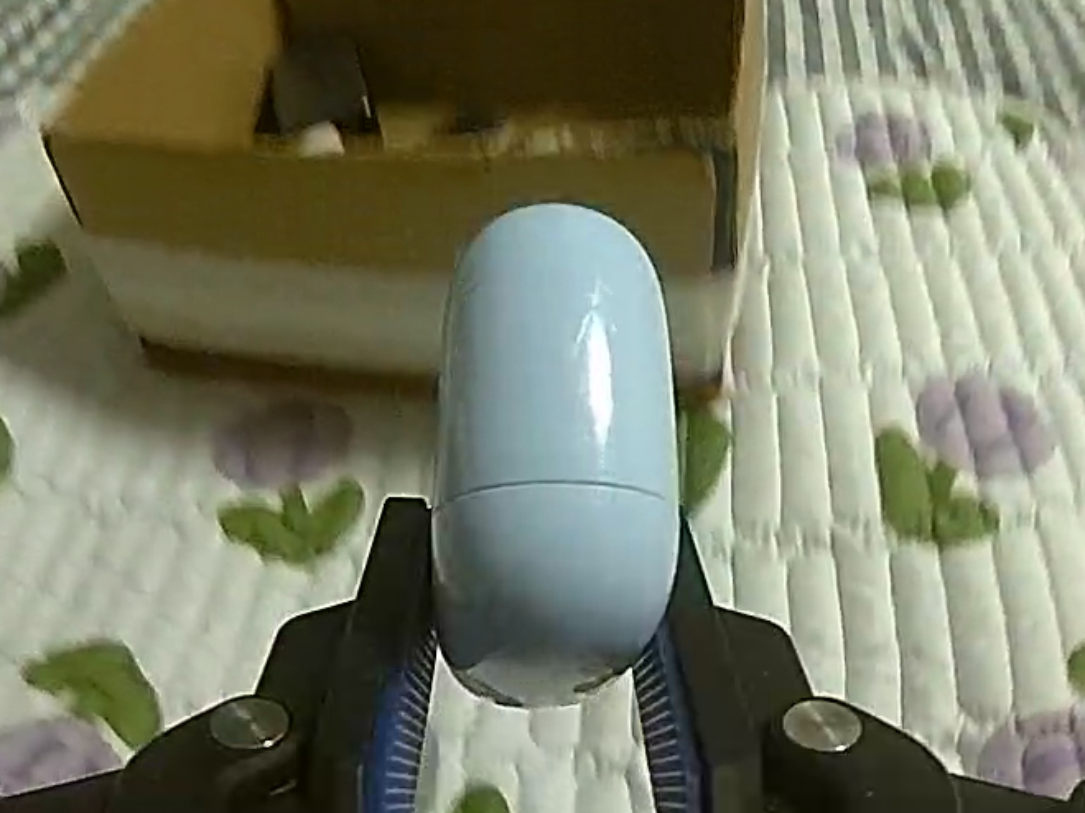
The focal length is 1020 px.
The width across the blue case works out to 2.1 cm.
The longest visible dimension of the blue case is 4.7 cm.
